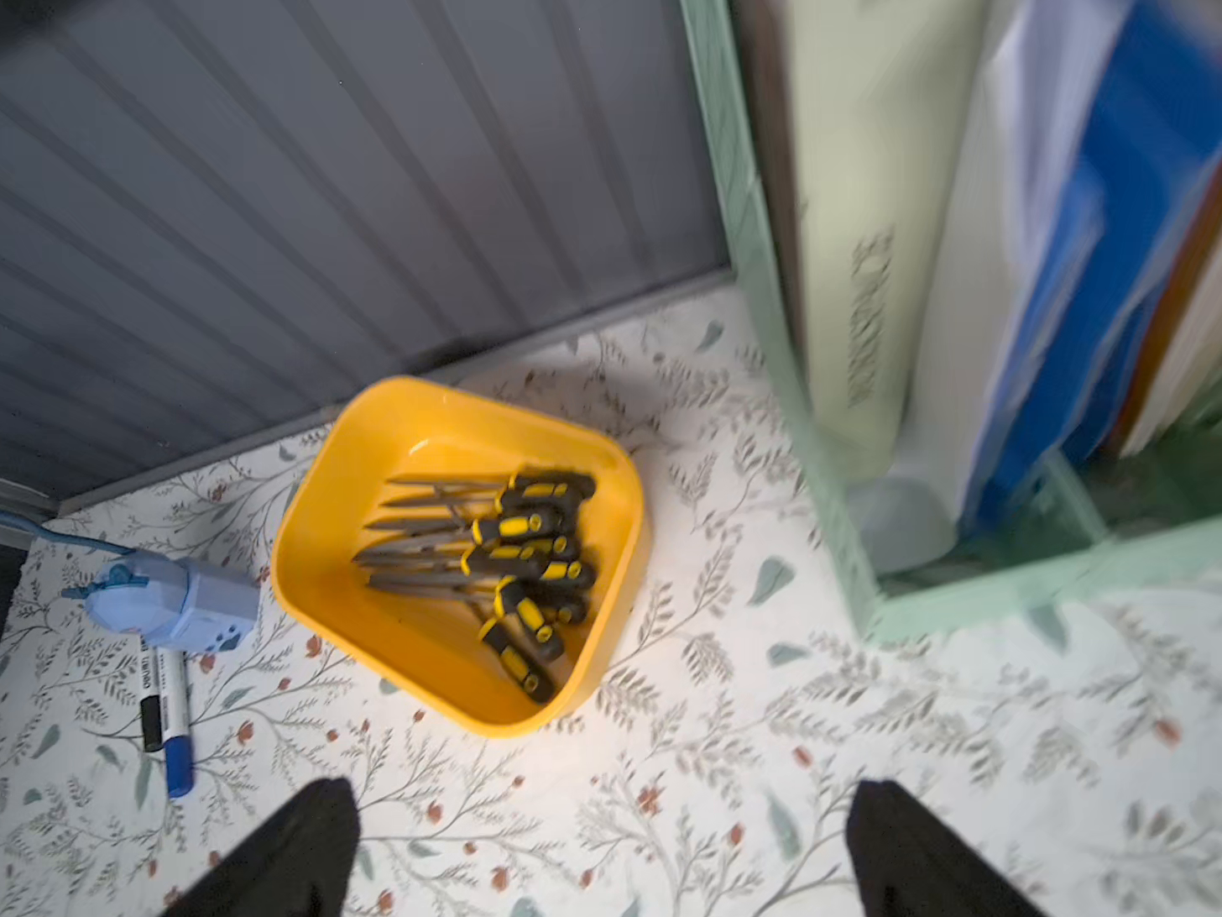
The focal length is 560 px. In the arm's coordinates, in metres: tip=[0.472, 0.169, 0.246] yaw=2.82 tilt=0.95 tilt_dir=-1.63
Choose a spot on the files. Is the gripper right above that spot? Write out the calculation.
Files: pixel (488, 563)
Going straight down, the gripper lands at: (766, 787)
Offset right in the picture ~ -0.157 m
Offset up in the picture ~ 0.119 m
Picture right, in the arm's axes = (cos(yaw), sin(yaw)) = (cos(2.82), sin(2.82)) = (-0.949, 0.316)
Picture up, in the arm's axes = (-sin(yaw), cos(yaw)) = (-0.316, -0.949)
Move = offset right * picture right + offset up * picture up = -0.157 * (-0.949, 0.316) + 0.119 * (-0.316, -0.949) = (0.111, -0.163) m
Target = tip + move = (0.472, 0.169) + (0.111, -0.163) = (0.583, 0.006) m
Distance to move = sqrt(0.111**2 + (-0.163)**2) = 0.197 m
Lined up (within 0.02 m)? 0.197 >= 0.02, so no
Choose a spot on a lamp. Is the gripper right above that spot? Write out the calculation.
Lamp: pixel (175, 605)
Going straight down, the gripper lands at: (766, 787)
Offset right in the picture ~ -0.394 m
Offset up in the picture ~ 0.104 m
Picture right, in the arm's axes = (cos(yaw), sin(yaw)) = (cos(2.82), sin(2.82)) = (-0.949, 0.316)
Picture up, in the arm's axes = (-sin(yaw), cos(yaw)) = (-0.316, -0.949)
Move = offset right * picture right + offset up * picture up = -0.394 * (-0.949, 0.316) + 0.104 * (-0.316, -0.949) = (0.341, -0.223) m
Target = tip + move = (0.472, 0.169) + (0.341, -0.223) = (0.813, -0.054) m
Distance to move = sqrt(0.341**2 + (-0.223)**2) = 0.407 m
Lined up (within 0.02 m)? 0.407 >= 0.02, so no
